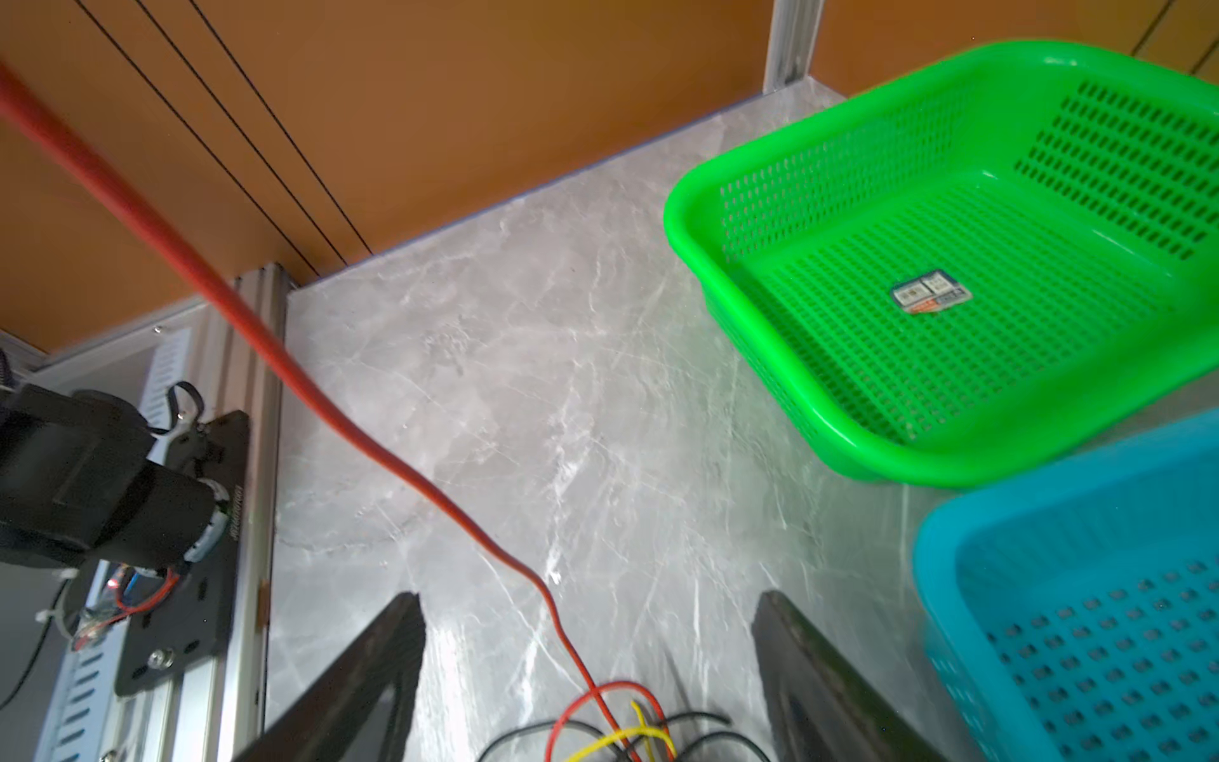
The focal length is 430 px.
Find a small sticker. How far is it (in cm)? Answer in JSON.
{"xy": [933, 292], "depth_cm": 35.5}
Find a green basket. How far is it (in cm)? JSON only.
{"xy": [1022, 170], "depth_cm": 39.0}
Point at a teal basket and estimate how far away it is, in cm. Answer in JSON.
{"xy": [1068, 564], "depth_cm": 23.4}
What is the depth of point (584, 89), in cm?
53.3
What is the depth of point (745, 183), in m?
0.351
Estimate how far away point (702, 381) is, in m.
0.350
